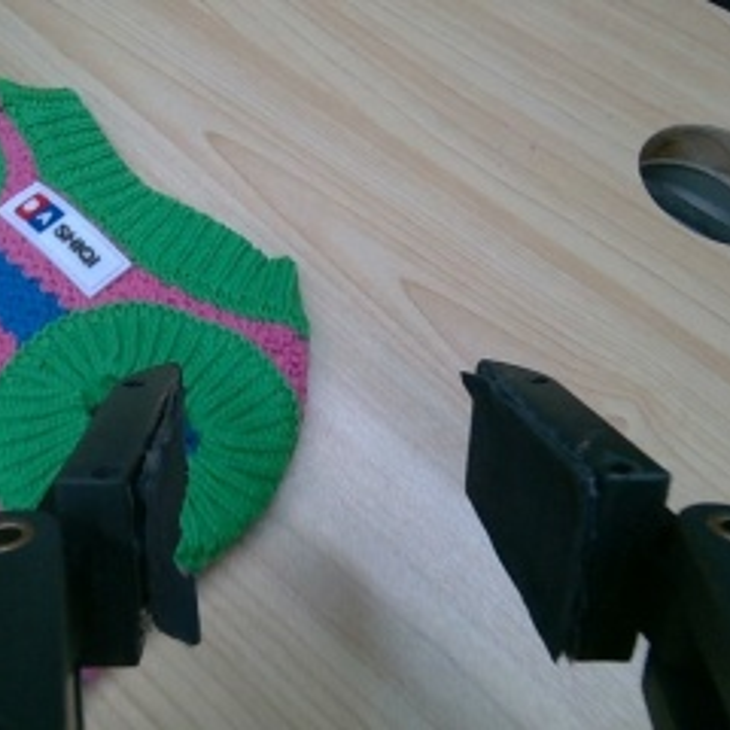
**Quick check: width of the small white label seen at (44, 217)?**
~1.6 cm

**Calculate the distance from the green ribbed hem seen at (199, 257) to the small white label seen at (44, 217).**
~4.3 cm

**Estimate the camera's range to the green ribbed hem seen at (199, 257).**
~17.6 cm

